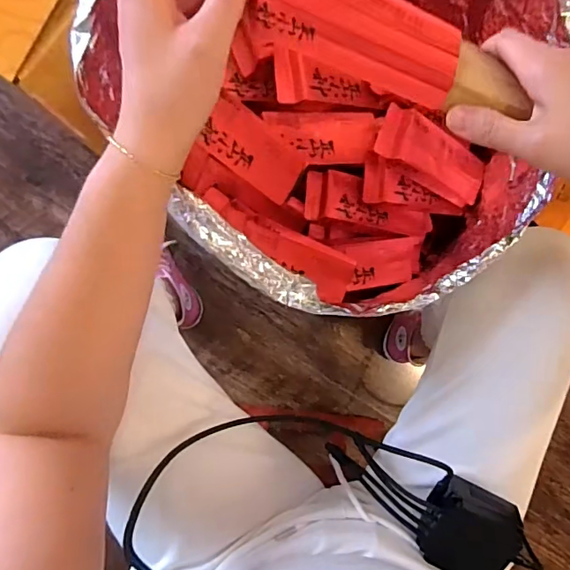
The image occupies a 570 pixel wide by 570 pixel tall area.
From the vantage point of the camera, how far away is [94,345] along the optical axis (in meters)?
0.334

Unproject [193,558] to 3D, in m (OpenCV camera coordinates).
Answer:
(-0.085, 0.254, 0.440)

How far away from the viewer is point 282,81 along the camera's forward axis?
0.504 m

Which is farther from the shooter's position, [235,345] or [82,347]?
[235,345]

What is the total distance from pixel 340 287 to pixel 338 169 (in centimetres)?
12.7

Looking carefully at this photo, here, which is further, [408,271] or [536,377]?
[408,271]

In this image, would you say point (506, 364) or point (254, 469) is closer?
point (506, 364)

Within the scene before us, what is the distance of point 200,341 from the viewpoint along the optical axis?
850 mm

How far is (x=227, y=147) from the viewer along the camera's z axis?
51.9 cm

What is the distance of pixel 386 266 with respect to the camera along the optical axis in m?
0.556

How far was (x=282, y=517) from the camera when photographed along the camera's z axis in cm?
46.8

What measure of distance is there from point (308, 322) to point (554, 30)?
0.562m

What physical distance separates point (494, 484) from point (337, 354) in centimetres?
44.8

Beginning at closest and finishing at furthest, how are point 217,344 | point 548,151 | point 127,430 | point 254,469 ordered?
point 548,151
point 127,430
point 254,469
point 217,344

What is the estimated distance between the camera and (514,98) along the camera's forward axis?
0.997ft

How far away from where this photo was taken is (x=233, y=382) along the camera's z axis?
853 mm

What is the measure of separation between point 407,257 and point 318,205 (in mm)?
119

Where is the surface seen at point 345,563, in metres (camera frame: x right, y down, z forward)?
(0.053, 0.247, 0.405)

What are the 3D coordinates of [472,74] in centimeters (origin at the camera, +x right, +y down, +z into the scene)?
(11.9, -13.1, 31.6)

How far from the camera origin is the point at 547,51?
0.965 feet

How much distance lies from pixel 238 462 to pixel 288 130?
13.49 inches

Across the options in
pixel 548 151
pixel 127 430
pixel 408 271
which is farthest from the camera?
pixel 408 271

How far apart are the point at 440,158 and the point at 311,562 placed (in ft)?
1.394
